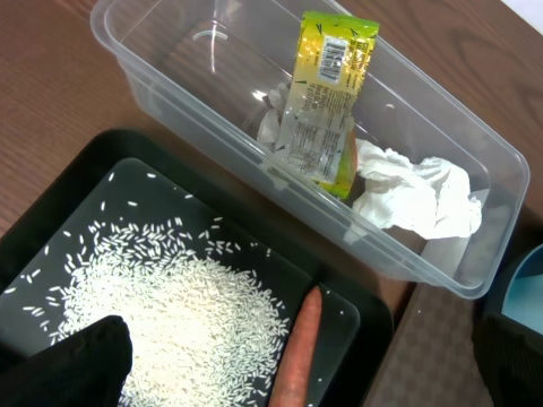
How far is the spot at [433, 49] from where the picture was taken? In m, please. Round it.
~0.41 m
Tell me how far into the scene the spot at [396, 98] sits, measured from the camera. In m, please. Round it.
~0.30 m
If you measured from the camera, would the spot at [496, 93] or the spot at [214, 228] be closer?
The spot at [214, 228]
